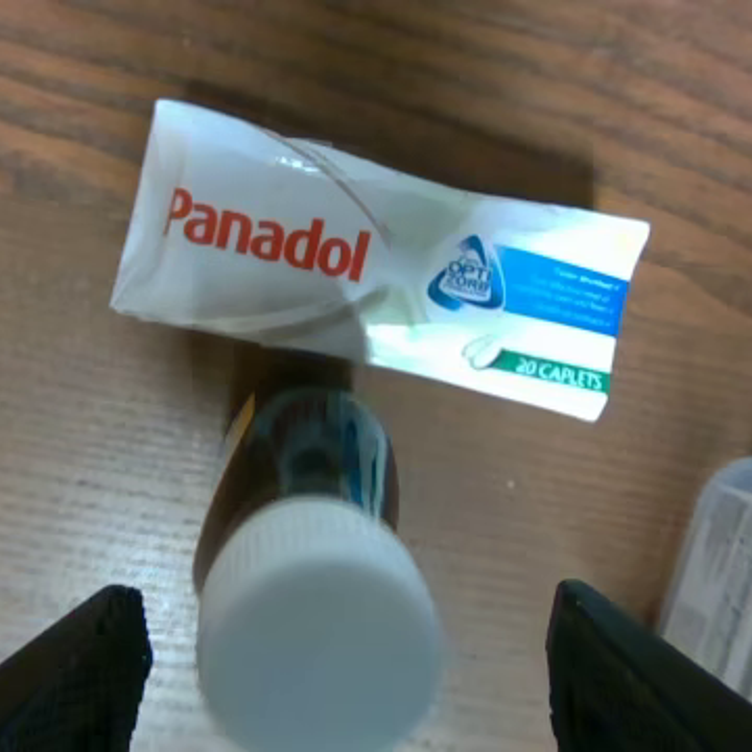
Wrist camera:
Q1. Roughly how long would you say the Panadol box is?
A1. close to 11.8 centimeters

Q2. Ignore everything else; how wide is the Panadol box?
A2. Looks like 4.3 centimeters.

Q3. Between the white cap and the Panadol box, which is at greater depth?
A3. I think the Panadol box.

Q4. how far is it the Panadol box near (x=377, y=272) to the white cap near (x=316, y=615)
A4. 9.1 centimeters or so.

